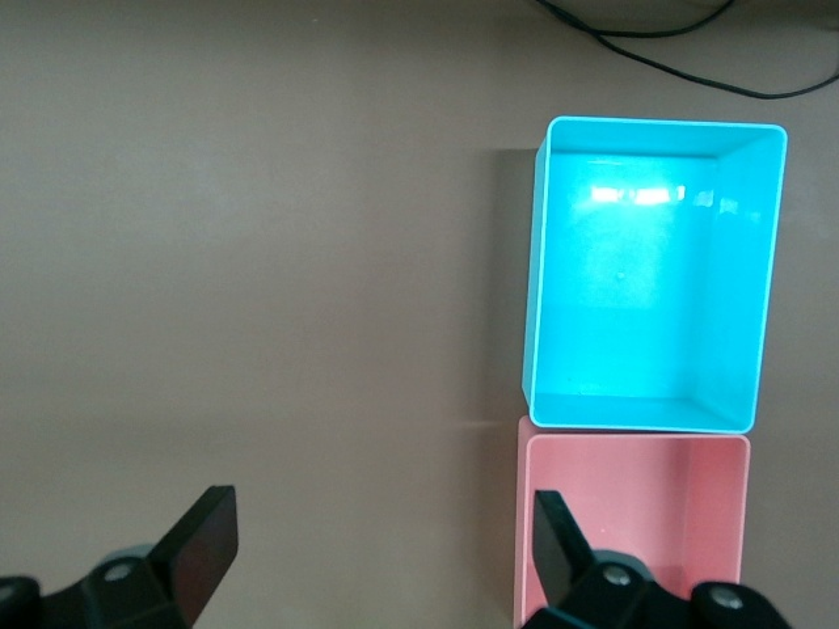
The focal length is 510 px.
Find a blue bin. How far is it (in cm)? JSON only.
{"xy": [657, 210], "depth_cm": 61.5}
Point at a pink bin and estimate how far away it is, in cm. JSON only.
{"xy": [660, 498], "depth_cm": 65.1}
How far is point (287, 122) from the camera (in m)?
0.605
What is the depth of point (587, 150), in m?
0.602
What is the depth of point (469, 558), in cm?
66.2
